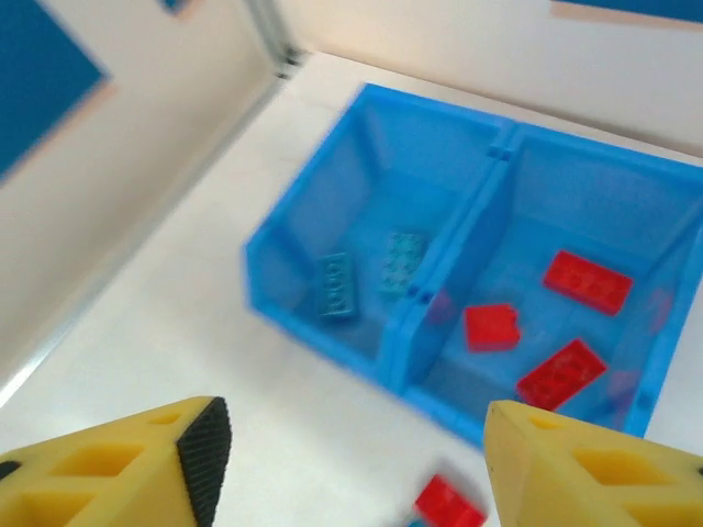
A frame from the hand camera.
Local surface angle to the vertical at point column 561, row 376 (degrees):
89°
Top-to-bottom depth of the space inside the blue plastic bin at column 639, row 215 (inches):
4.2 inches
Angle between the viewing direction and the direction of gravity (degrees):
30°
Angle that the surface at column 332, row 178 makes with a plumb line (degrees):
2°
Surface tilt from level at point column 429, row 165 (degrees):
88°
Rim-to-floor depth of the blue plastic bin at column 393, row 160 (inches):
4.2 inches
